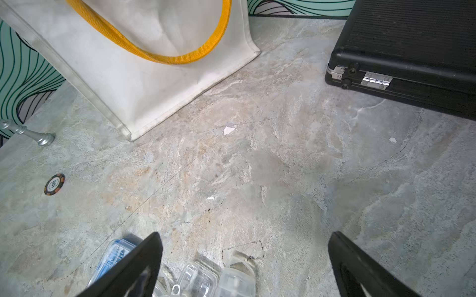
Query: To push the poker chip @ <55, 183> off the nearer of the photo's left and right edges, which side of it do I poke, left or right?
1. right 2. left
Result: 1. right
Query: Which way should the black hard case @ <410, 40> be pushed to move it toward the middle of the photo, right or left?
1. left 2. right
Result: 1. left
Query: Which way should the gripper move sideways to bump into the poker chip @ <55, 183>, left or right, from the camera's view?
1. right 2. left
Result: 2. left
